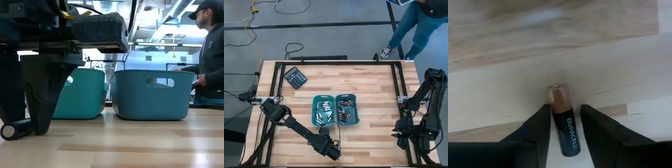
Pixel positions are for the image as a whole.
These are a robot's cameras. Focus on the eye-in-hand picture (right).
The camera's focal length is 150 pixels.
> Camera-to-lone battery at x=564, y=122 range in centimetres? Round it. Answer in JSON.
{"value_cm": 9}
